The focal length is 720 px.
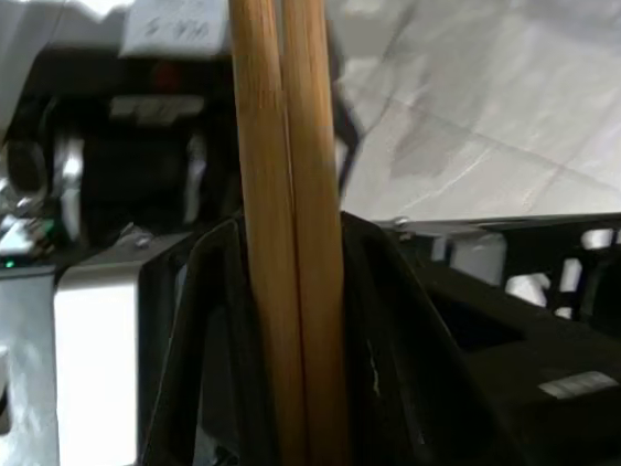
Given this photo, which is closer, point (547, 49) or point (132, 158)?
point (132, 158)

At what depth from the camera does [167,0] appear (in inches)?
26.32

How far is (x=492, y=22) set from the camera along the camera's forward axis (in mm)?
1181

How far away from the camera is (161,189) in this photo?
32.93 inches

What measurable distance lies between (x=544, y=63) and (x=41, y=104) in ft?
2.89

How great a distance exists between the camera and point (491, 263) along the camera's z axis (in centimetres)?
58.8

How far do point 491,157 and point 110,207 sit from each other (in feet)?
2.53

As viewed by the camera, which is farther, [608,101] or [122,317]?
[608,101]

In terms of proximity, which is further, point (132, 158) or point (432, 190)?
point (432, 190)

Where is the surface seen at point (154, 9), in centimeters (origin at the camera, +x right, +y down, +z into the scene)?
(-14.6, -20.6, 66.9)

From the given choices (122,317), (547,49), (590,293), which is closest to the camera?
(122,317)

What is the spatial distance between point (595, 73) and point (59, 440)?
1184 mm

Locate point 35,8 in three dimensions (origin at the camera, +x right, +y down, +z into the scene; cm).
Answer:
(-24.1, -19.6, 62.0)

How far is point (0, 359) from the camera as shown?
1.326 feet

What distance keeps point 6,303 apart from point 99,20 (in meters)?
0.34

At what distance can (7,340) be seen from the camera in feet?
1.32

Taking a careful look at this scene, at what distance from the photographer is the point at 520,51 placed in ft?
4.06

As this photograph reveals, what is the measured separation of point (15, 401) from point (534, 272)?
1.408 feet

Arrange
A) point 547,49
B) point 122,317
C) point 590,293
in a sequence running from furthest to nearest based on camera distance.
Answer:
point 547,49
point 590,293
point 122,317

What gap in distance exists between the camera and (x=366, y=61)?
3.666 feet

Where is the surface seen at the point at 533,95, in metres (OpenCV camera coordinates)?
(0.377, -0.235, 1.302)

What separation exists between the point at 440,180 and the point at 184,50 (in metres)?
0.71

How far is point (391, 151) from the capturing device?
1235 millimetres
